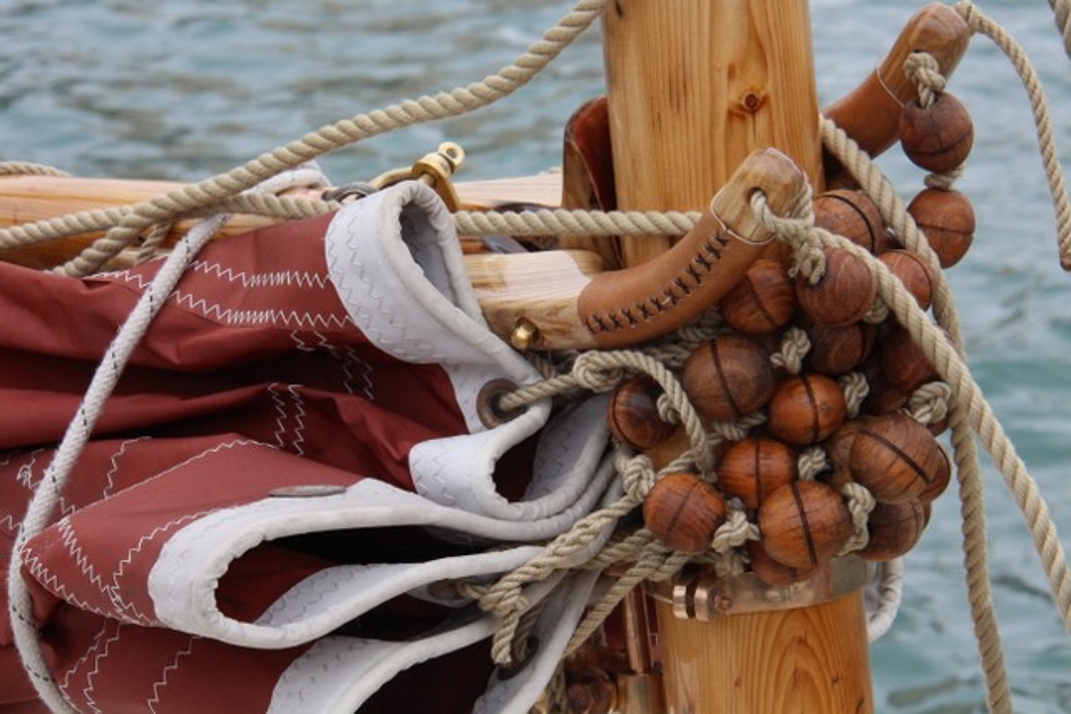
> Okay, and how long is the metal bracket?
roughly 0.12 metres
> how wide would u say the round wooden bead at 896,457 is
roughly 0.05 metres
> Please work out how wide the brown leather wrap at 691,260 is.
roughly 0.04 metres
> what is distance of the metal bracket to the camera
roughly 1.61 metres
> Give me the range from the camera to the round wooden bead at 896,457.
roughly 1.53 metres
